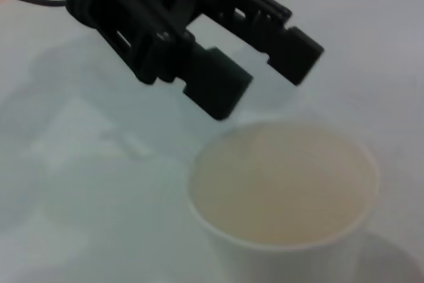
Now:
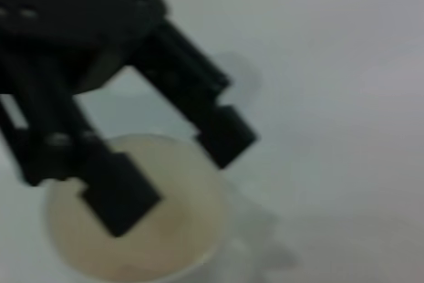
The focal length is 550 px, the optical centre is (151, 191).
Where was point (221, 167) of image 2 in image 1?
[296, 84]
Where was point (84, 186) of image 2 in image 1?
[185, 84]
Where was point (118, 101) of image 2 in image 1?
hidden
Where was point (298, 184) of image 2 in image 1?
[376, 129]
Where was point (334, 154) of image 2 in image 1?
[409, 100]
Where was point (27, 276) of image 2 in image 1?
[134, 226]
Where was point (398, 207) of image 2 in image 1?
out of view
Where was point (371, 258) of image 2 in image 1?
out of view
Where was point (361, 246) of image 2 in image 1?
out of view
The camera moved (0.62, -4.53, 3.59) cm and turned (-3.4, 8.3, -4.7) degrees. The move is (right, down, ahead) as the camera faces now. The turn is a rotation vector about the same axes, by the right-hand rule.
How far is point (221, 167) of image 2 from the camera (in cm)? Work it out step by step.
Same point in image 1: (296, 84)
Lens distortion: small
Corrected for the turn = (296, 84) rotated by (3.4, -8.3, 4.7) degrees = (224, 62)
Parallax in y = 62 - 167 = -105 px
Pixels from centre = 62 - 191 = -129 px
Depth = (focal length · move down - pixels from centre · move ahead) / parallax = (550 · (-4.53) - (-129) · 3.59) / (-105) = (-2491.5 - (-463.11)) / (-105) = -2028.39 / (-105) = 19.3 cm
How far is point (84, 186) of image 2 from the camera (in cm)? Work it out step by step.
Same point in image 1: (185, 84)
Lens distortion: small
Corrected for the turn = (185, 84) rotated by (3.4, -8.3, 4.7) degrees = (115, 50)
Parallax in y = 50 - 186 = -136 px
Pixels from centre = 50 - 191 = -141 px
Depth = (focal length · move down - pixels from centre · move ahead) / parallax = (550 · (-4.53) - (-141) · 3.59) / (-136) = (-2491.5 - (-506.19)) / (-136) = -1985.31 / (-136) = 14.6 cm
